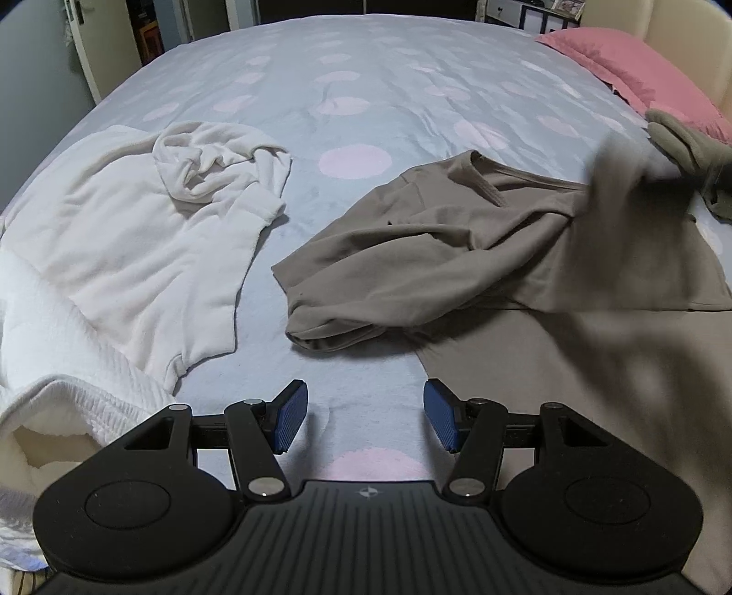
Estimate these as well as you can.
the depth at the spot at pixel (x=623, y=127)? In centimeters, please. The depth is 46 centimeters.
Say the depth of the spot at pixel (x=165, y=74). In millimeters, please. It's 640 millimeters away.
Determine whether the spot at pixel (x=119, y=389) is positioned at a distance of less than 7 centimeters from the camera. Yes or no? no
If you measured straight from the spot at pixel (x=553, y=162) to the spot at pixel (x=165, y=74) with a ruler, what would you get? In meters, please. My estimate is 0.94 meters.
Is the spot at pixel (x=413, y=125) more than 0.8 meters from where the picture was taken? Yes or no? no
